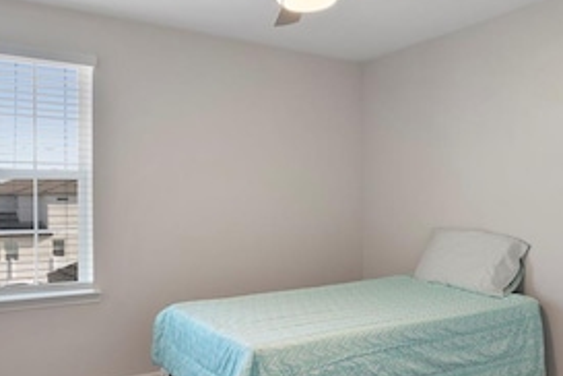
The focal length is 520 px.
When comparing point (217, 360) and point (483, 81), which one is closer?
point (217, 360)

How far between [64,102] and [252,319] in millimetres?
1789

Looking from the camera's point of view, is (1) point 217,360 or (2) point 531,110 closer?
(1) point 217,360

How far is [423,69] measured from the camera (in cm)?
411

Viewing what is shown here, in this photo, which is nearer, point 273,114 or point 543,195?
point 543,195

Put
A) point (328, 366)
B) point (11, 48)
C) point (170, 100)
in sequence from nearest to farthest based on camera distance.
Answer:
point (328, 366) < point (11, 48) < point (170, 100)

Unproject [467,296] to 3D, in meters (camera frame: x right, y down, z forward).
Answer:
(1.12, 0.67, 3.25)

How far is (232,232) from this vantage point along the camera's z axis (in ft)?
12.6

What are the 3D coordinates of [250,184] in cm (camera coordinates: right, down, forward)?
(-25, -1, 394)

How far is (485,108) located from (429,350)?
1.79m

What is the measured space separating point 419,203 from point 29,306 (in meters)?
2.85

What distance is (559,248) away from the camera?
3258mm

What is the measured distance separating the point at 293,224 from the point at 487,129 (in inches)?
61.2

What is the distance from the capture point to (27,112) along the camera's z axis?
308 centimetres

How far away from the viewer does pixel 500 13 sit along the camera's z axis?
3534 mm

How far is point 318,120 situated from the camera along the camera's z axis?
14.3ft

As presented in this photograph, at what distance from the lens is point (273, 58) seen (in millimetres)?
4089

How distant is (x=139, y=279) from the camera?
135 inches

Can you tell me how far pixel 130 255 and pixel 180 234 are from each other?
378 mm

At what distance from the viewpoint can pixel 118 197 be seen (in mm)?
3352

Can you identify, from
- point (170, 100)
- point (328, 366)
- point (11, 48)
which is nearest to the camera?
point (328, 366)

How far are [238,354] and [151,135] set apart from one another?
1.80 metres

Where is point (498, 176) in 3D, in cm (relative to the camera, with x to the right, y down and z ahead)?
(142, -7, 359)
